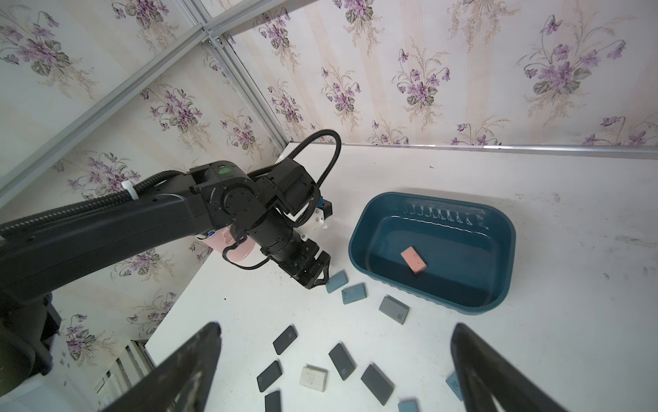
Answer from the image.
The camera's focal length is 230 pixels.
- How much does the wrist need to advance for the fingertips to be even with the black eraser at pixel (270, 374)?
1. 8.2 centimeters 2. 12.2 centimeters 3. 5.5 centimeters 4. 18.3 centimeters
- 4
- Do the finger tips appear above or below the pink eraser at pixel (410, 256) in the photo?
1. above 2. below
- 2
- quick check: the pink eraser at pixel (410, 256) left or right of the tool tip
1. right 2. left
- 1
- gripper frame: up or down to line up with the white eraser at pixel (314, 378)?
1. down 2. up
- 1
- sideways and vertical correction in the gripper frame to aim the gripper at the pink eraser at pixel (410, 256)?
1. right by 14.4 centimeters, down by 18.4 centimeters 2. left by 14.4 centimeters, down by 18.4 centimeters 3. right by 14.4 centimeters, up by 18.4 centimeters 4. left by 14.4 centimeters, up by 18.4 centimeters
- 1
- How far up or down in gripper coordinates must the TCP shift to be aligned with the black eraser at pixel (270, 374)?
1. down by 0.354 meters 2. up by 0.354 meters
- 1
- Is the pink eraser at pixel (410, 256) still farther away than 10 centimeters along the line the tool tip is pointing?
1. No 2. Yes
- 2
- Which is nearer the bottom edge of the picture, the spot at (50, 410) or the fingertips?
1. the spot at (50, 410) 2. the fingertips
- 1
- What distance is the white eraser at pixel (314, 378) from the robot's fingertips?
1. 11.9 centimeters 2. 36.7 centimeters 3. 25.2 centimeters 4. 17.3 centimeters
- 2
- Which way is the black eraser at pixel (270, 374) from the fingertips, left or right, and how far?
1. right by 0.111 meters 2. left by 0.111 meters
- 2
